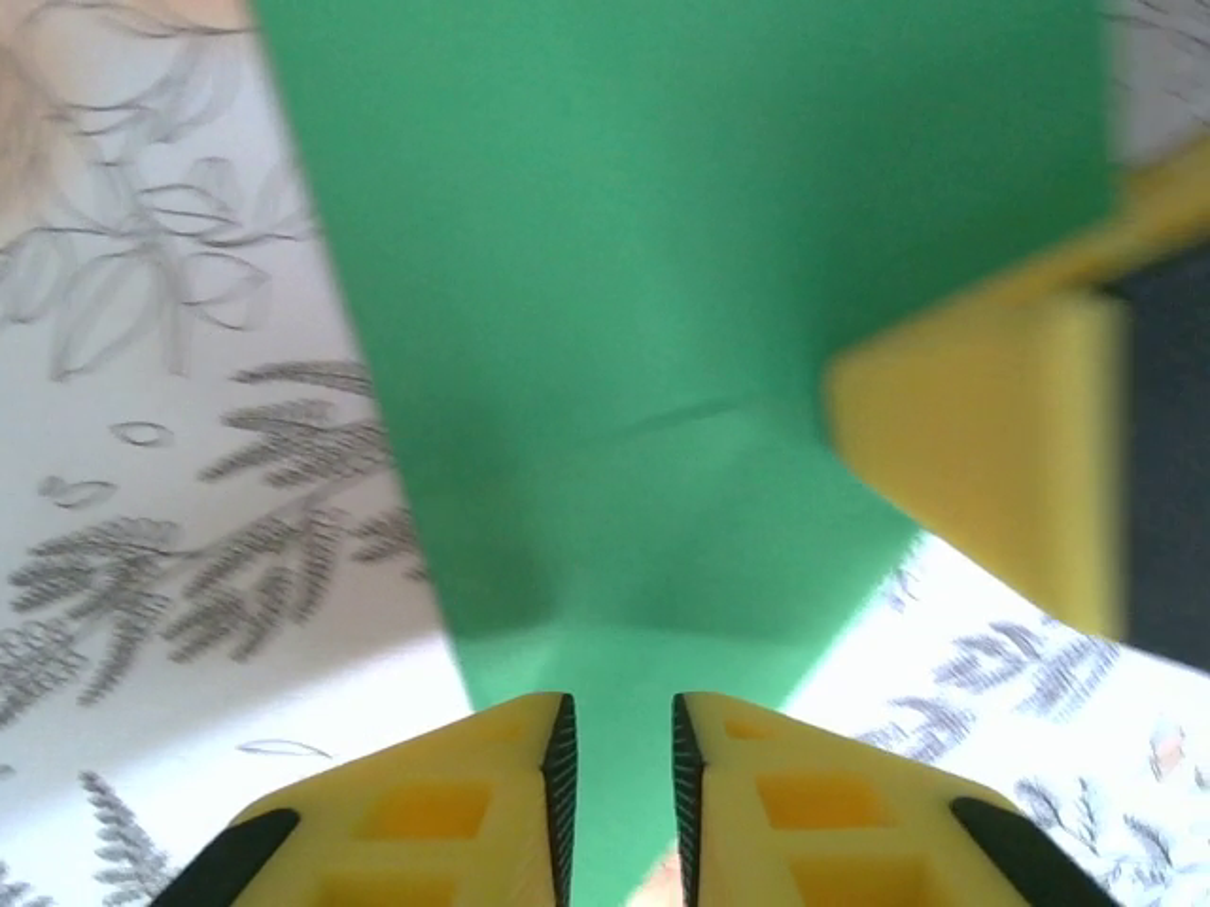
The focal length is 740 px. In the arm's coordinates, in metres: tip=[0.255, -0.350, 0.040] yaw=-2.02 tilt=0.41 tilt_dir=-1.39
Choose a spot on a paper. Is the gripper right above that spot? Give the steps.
Paper: at (643, 378)
Where the gripper would land: (572, 641)
Gap right in the picture ~ 0.012 m
Gap up in the picture ~ 0.040 m
Picture right, in the arm's axes = (cos(yaw), sin(yaw)) = (cos(-2.02), sin(-2.02)) = (-0.434, -0.901)
Picture up, in the arm's axes = (-sin(yaw), cos(yaw)) = (0.901, -0.434)
Move = gap right * picture right + gap up * picture up = 0.012 * (-0.434, -0.901) + 0.040 * (0.901, -0.434) = (0.031, -0.028) m
Target = tip + move = (0.255, -0.350) + (0.031, -0.028) = (0.286, -0.378) m
Distance to move = sqrt(0.031**2 + (-0.028)**2) = 0.042 m
Lined up (within 0.02 m)? 0.042 >= 0.02, so no
